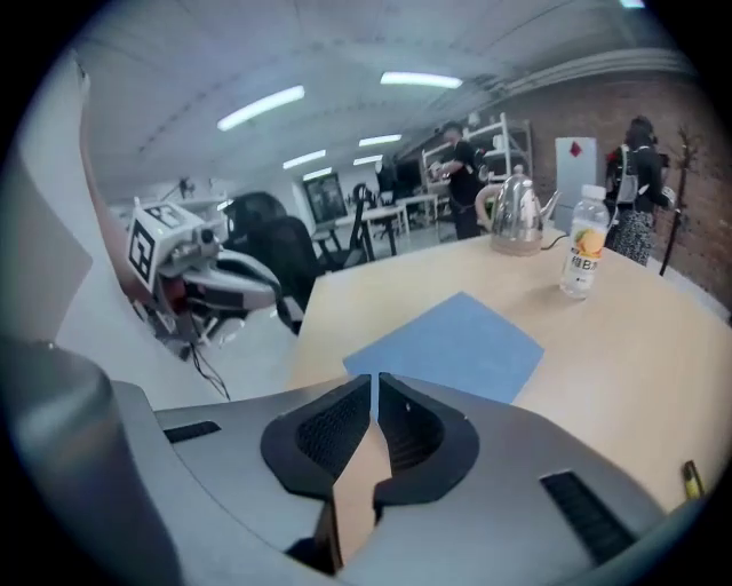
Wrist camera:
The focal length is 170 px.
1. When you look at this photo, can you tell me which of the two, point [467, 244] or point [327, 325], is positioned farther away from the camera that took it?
Point [467, 244] is the more distant one.
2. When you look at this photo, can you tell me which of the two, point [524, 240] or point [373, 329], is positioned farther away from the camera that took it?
Point [524, 240] is the more distant one.
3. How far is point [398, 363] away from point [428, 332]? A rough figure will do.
65 millimeters or so.
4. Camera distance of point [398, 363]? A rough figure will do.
Close to 212 millimeters.
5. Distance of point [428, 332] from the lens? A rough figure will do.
Its depth is about 241 millimeters.
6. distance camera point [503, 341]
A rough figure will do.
Approximately 191 millimeters.
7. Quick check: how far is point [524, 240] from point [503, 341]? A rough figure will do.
It comes to 357 millimeters.
